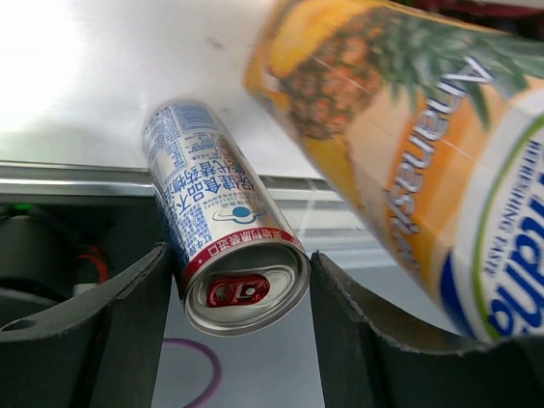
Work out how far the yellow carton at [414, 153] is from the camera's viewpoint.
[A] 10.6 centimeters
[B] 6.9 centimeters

[A] 10.6 centimeters

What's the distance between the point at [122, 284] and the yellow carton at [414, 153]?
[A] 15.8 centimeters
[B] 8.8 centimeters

[B] 8.8 centimeters

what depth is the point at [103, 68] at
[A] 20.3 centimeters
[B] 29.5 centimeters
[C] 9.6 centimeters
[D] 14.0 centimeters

[A] 20.3 centimeters

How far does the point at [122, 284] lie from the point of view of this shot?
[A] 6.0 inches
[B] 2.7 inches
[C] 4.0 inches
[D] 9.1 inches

[C] 4.0 inches

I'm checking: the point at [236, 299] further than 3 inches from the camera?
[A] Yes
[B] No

[A] Yes

